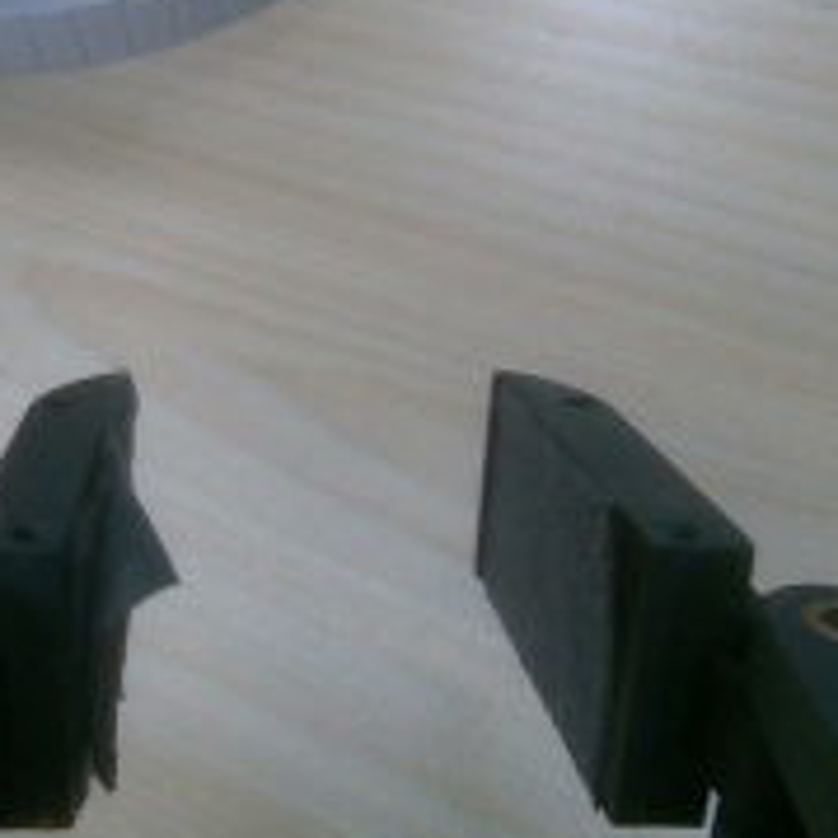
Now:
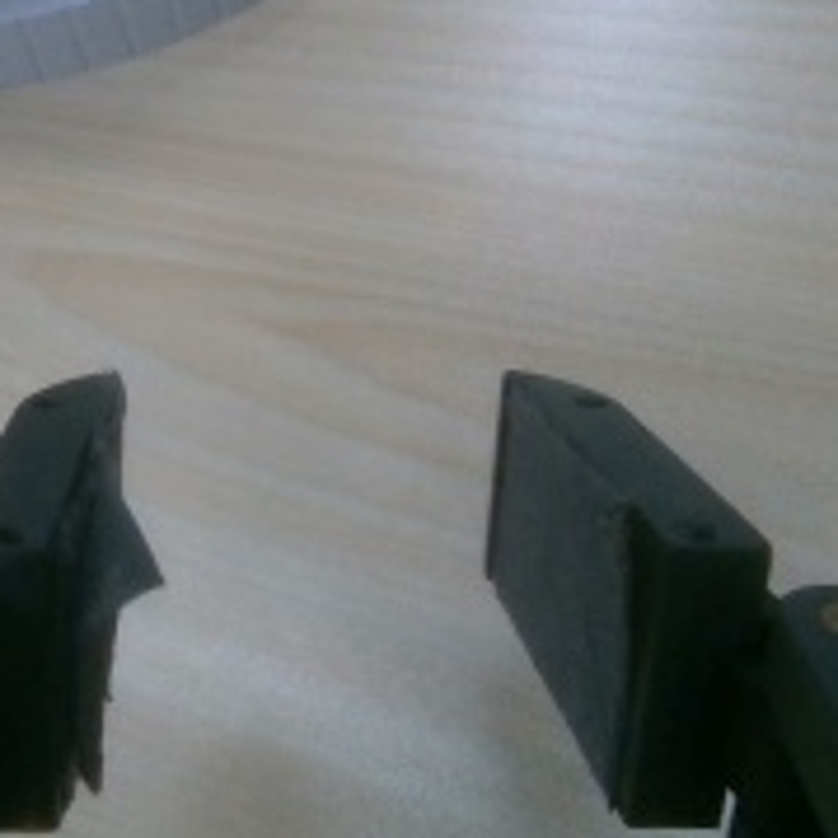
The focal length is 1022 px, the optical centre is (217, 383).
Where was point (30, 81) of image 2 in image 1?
[33, 70]
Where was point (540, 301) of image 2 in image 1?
[499, 364]
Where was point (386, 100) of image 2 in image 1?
[377, 132]
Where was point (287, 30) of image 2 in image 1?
[289, 41]
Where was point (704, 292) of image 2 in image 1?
[650, 371]
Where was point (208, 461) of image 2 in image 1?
[179, 492]
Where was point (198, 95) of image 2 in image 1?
[197, 105]
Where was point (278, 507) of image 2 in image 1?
[240, 545]
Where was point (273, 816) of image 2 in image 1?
[213, 832]
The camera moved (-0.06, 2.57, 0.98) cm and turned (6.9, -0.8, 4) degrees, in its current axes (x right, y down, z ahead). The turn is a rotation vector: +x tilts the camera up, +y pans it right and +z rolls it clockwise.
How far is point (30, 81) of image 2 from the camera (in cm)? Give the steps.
In image 1: (33, 70)
Lens distortion: small
Corrected for the turn = (33, 70) rotated by (-6.9, 0.8, -4) degrees = (36, 213)
Disparity in y = 213 - 81 = 132 px
Pixels from centre = 213 - 383 = -170 px
Depth = (focal length * move down - pixels from centre * move ahead) / disparity = (1022 * 2.57 - (-170) * 0.98) / 132 = (2626.54 - (-166.6)) / 132 = 2793.14 / 132 = 21.2 cm
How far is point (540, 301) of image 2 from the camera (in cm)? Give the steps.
In image 1: (499, 364)
Lens distortion: small
Corrected for the turn = (499, 364) rotated by (-6.9, 0.8, -4) degrees = (518, 467)
Disparity in y = 467 - 301 = 166 px
Pixels from centre = 467 - 383 = 84 px
Depth = (focal length * move down - pixels from centre * move ahead) / disparity = (1022 * 2.57 - 84 * 0.98) / 166 = (2626.54 - 82.32) / 166 = 2544.22 / 166 = 15.3 cm
